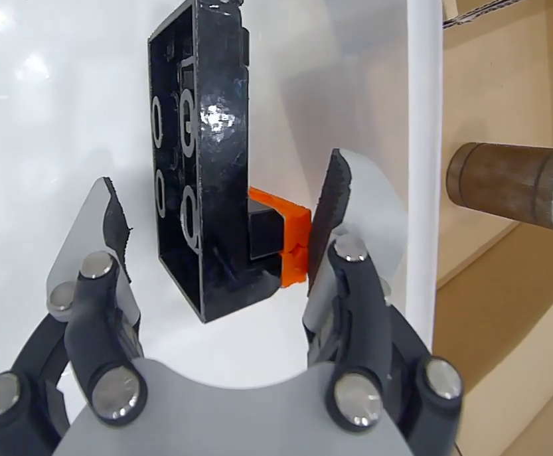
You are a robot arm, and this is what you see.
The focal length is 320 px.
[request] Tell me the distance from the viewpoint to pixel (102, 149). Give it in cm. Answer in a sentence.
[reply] Pixel (102, 149) appears at a camera distance of 13.3 centimetres.
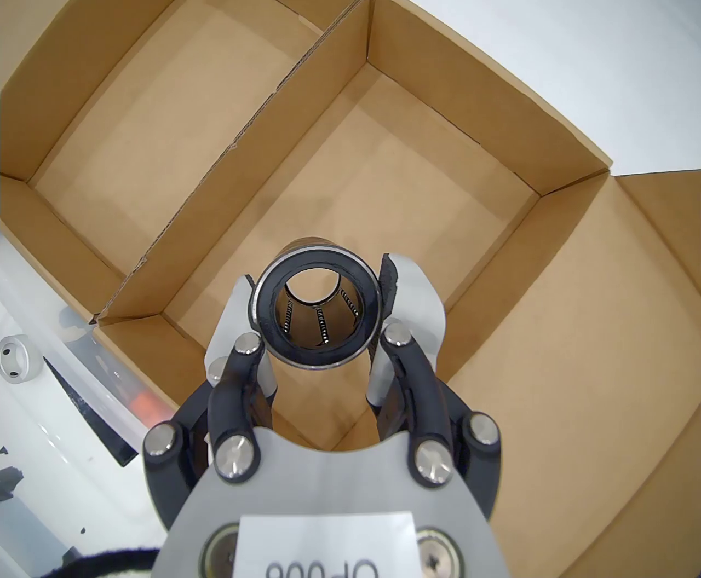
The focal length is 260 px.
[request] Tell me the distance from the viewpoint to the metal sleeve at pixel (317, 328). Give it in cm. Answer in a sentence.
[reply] The metal sleeve at pixel (317, 328) appears at a camera distance of 12.1 centimetres.
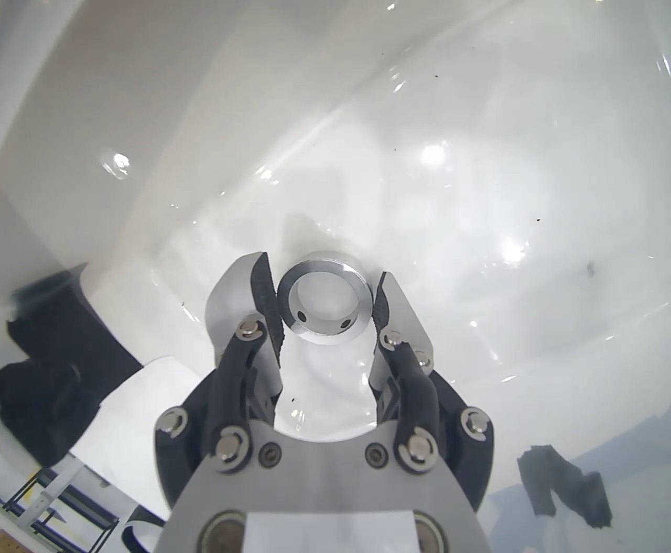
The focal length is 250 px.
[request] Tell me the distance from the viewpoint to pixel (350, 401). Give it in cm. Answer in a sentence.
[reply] Pixel (350, 401) appears at a camera distance of 17.3 centimetres.
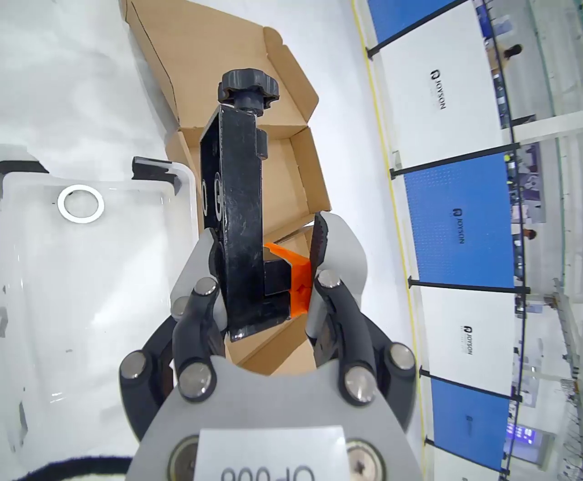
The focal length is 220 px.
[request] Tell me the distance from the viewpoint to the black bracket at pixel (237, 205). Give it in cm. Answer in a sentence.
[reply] The black bracket at pixel (237, 205) appears at a camera distance of 10.0 centimetres.
